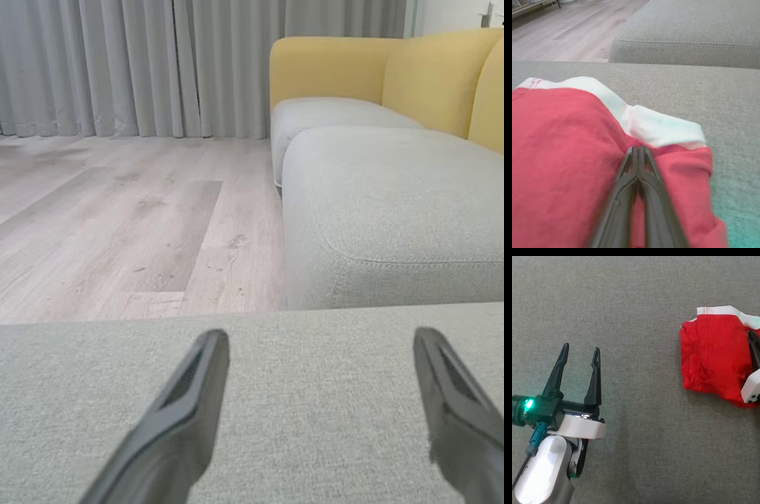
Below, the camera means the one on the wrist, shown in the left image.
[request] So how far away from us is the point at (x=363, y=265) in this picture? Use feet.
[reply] Around 1.8 feet.
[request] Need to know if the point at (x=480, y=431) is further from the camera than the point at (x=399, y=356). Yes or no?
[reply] No.
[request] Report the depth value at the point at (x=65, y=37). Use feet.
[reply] Around 11.2 feet.
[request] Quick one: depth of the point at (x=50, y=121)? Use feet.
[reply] Around 11.8 feet.
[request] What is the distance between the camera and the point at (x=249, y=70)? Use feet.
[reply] Around 11.3 feet.
